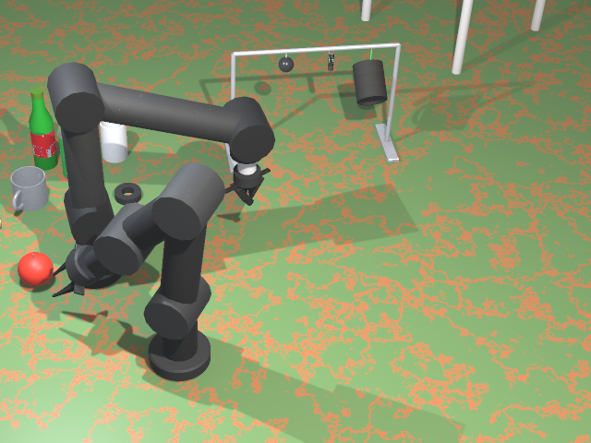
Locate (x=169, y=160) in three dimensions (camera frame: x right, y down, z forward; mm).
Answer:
(-334, -163, 2965)

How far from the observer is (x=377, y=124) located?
10.187 ft

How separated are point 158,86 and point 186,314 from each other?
43.91 inches

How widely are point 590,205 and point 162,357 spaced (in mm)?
1213

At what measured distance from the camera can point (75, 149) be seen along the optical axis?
235.5 cm

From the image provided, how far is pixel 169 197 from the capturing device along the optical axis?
206.3 centimetres

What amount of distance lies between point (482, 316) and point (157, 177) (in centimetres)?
91.8

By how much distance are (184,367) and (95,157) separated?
488mm

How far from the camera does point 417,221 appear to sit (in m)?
2.827

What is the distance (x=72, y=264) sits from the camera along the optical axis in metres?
2.346

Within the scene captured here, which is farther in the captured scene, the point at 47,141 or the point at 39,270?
the point at 47,141

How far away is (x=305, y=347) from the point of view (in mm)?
2493

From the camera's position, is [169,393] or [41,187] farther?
[41,187]

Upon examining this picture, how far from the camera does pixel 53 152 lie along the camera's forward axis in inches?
113.76

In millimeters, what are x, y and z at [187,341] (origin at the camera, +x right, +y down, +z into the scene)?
(-228, 253, 2366)

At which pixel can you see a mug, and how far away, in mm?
(369, 82), 2847 mm

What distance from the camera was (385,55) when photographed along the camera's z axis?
133.25 inches

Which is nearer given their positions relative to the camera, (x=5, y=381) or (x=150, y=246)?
(x=150, y=246)
